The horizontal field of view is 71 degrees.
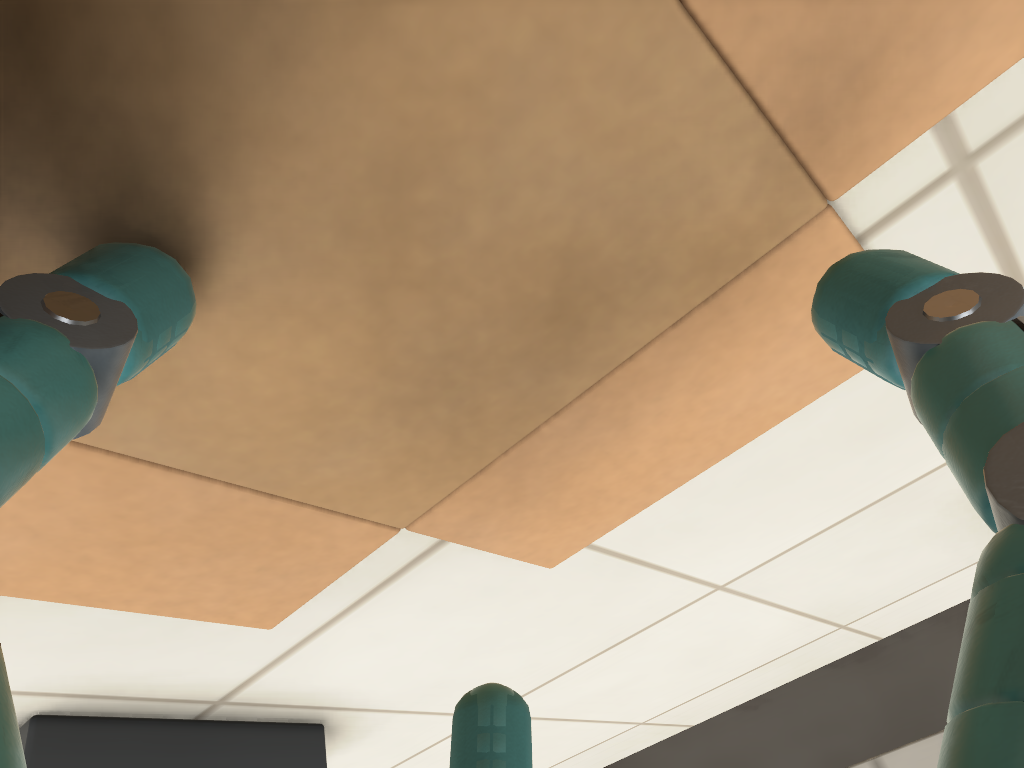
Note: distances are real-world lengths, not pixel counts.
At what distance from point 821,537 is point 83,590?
10.53 inches

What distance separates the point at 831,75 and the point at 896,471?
18.8cm

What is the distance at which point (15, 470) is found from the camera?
0.08 meters

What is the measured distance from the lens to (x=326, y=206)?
0.12m

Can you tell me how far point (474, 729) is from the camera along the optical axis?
156mm

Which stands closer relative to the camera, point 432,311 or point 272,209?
point 272,209

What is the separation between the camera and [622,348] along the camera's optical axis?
169 mm

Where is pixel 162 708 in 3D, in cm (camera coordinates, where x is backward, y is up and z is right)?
(-27.1, -12.2, -13.2)

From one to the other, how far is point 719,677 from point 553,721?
4.12 inches

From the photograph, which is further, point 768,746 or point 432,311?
point 768,746

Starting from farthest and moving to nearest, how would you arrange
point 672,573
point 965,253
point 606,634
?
point 606,634 > point 672,573 > point 965,253

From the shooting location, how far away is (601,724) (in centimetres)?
45.4

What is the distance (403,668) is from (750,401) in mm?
187

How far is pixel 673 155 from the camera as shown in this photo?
131 millimetres

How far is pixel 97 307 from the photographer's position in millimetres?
95

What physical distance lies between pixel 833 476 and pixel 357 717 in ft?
0.77

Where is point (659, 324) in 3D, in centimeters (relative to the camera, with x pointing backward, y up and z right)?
(-16.6, 1.4, 3.4)

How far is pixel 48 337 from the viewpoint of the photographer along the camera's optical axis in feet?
0.28

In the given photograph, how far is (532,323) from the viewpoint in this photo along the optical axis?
0.510 feet

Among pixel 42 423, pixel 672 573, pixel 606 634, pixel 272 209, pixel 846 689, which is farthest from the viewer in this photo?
pixel 846 689

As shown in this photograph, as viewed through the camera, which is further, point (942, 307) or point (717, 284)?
point (717, 284)

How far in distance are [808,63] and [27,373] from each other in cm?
12.5

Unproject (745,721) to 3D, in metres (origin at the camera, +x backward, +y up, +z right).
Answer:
(-1.214, -0.571, 0.395)
